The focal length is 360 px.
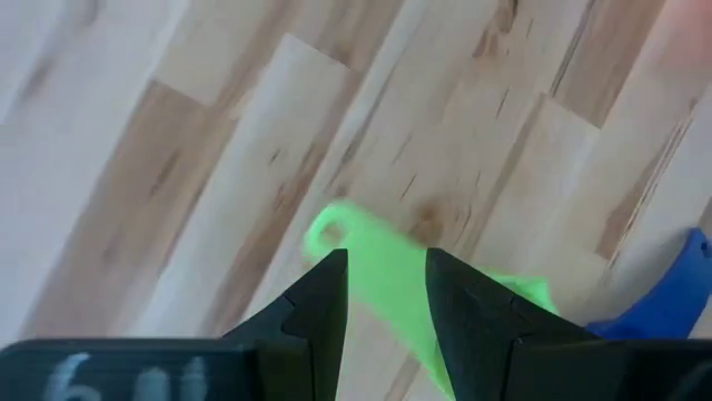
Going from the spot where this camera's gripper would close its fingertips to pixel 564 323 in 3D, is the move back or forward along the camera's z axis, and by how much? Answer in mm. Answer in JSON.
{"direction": "back", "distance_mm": 46}

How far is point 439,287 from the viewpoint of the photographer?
9.2 cm

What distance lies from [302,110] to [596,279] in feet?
0.640

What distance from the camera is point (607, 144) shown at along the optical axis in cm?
20.7

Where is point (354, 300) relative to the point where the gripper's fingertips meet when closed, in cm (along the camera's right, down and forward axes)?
(-1.2, 3.2, 7.9)

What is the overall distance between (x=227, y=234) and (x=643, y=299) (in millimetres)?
226

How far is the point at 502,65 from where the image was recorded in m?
0.193

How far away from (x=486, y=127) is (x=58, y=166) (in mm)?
210

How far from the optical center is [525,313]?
6.7 centimetres

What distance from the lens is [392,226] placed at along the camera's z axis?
0.621ft

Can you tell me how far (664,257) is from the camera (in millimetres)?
218

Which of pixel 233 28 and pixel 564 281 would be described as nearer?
pixel 233 28

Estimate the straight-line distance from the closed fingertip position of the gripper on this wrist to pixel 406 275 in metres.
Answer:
0.072

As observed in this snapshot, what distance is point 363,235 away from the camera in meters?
0.183

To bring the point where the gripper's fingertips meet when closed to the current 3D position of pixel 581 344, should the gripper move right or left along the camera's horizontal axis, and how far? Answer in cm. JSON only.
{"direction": "right", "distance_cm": 1.8}

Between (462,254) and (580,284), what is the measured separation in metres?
0.077

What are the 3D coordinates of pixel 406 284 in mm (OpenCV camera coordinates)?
(24, 40, 177)

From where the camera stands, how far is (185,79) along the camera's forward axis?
0.552ft

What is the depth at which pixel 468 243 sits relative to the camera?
7.76 inches

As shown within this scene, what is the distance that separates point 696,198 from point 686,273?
0.049 meters

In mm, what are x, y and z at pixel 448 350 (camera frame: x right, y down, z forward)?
(22, 36, 87)

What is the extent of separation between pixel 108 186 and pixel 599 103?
0.857 feet

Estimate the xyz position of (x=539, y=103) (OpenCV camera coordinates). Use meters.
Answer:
(0.100, -0.055, 0.198)

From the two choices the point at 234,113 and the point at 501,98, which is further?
the point at 501,98

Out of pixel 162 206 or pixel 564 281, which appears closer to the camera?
pixel 162 206
